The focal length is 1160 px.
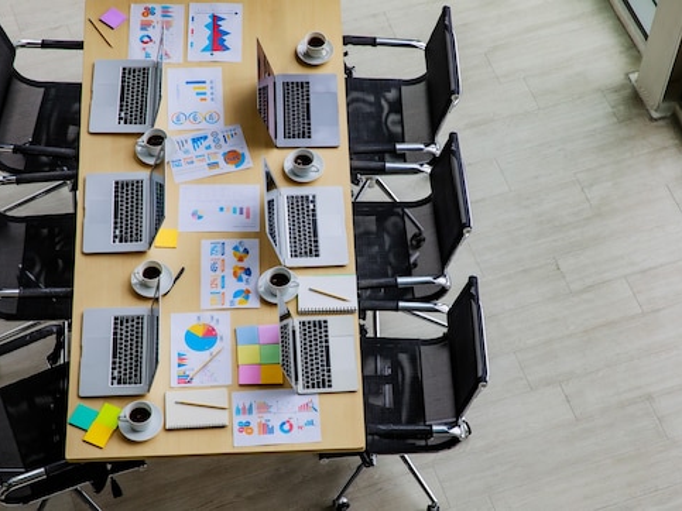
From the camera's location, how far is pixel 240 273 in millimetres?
4535

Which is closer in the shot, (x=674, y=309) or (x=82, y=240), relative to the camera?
(x=82, y=240)

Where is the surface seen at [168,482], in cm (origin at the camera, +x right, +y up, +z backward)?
(-75, -98, -504)

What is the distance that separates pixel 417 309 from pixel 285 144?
2.93ft

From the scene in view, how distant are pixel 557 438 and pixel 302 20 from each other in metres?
2.20

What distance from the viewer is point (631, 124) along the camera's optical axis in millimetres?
6085

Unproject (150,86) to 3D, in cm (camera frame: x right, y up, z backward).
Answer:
(-81, 72, -497)

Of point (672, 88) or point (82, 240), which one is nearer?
point (82, 240)

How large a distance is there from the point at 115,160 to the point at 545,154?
2.30 metres

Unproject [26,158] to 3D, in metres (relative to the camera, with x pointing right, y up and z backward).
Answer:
(-1.40, 0.43, -5.18)

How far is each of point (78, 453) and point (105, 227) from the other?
0.95 m

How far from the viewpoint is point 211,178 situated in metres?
4.76

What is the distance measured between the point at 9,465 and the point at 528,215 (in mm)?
2747

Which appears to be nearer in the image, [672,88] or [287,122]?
[287,122]

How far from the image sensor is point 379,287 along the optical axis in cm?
477

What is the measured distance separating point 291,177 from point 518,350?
142cm

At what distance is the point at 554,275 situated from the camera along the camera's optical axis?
5581mm

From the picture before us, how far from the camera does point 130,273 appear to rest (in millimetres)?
4530

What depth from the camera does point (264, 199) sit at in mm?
4708

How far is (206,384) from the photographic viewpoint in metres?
4.29

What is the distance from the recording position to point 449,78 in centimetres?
502
